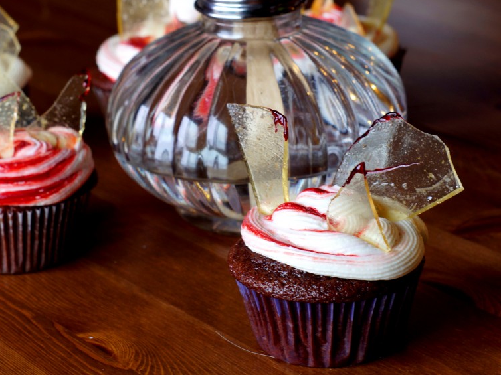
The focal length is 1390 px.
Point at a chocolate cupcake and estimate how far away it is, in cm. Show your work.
Pixel: (335, 240)
Endpoints: (299, 363), (377, 120)
Size in the image = sqrt((377 - 299)^2 + (363 - 120)^2) = 255 px
True size ≈ 9.3 cm
Distance from the camera = focal length * true size / size in the image = 1390 * 9.3 / 255 = 50.7 cm
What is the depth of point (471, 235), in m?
0.600
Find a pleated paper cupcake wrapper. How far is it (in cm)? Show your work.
Pixel: (330, 326)
Endpoints: (252, 329), (406, 325)
Size in the image = sqrt((406 - 252)^2 + (329 - 325)^2) = 154 px
True size ≈ 5.7 cm
Distance from the camera = focal length * true size / size in the image = 1390 * 5.7 / 154 = 51.4 cm
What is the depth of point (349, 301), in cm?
49.6
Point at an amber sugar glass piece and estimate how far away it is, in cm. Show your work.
Pixel: (411, 162)
Endpoints: (353, 144), (454, 194)
Size in the image = sqrt((454 - 353)^2 + (194 - 144)^2) = 113 px
True size ≈ 4.1 cm
Distance from the camera = focal length * true size / size in the image = 1390 * 4.1 / 113 = 50.4 cm
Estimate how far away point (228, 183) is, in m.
0.577
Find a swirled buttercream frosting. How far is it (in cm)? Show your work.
Pixel: (331, 247)
Endpoints: (242, 225), (422, 257)
Size in the image = sqrt((422 - 242)^2 + (257 - 225)^2) = 183 px
True size ≈ 6.6 cm
Distance from the camera = focal length * true size / size in the image = 1390 * 6.6 / 183 = 50.1 cm
